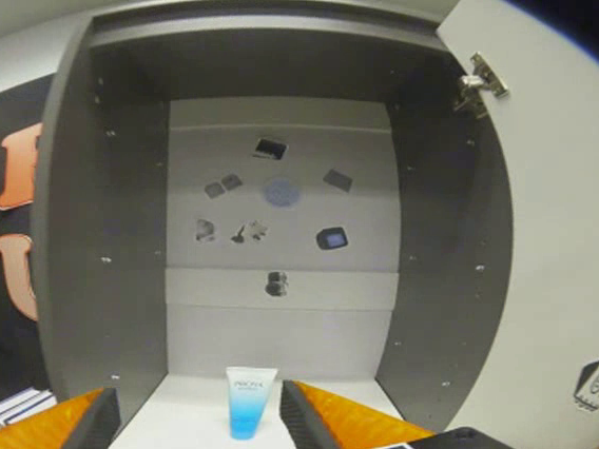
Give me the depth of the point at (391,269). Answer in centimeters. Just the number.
55
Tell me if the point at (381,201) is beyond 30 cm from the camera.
Yes.
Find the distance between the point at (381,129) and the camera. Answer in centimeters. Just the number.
56
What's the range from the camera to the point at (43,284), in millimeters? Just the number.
221
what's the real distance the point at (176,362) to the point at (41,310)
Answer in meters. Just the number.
0.35
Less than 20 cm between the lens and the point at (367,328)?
No.
